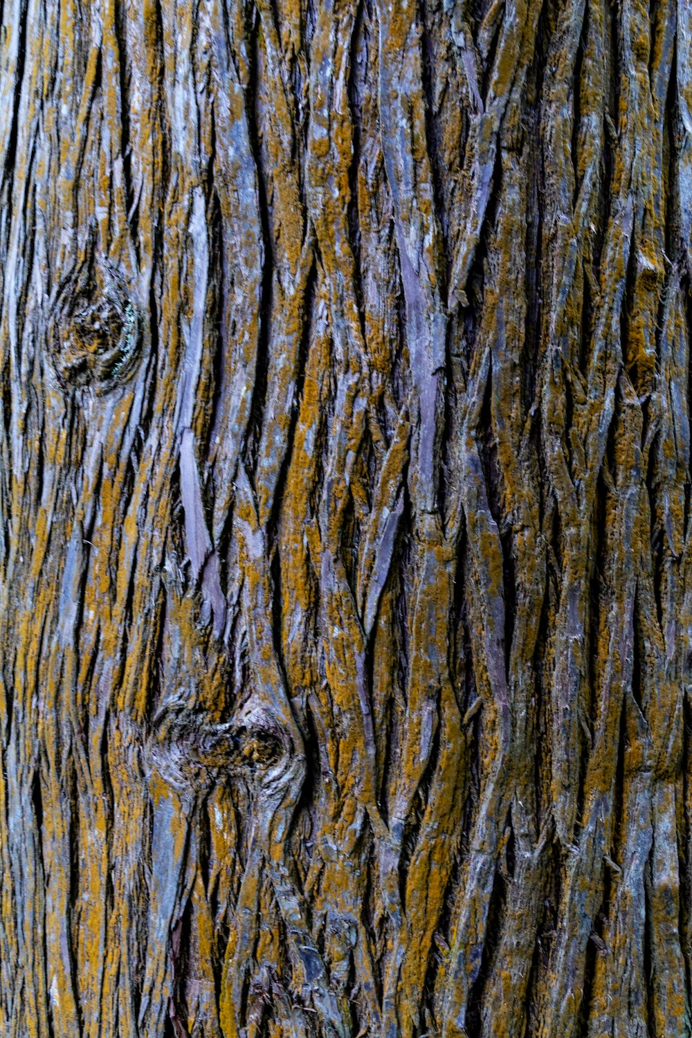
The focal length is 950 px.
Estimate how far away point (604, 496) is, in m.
0.439
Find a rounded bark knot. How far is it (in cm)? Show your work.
Position in the image: (95, 328)
Edge pixels: (95, 392), (99, 257)
Size in pixels = √((99 − 95)² + (392 − 257)²) = 135 px
True size ≈ 6.5 cm
Depth = focal length × true size ÷ size in pixels = 950 × 6.5 ÷ 135 = 45.7 cm
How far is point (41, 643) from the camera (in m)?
0.481
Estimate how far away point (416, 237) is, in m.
0.426
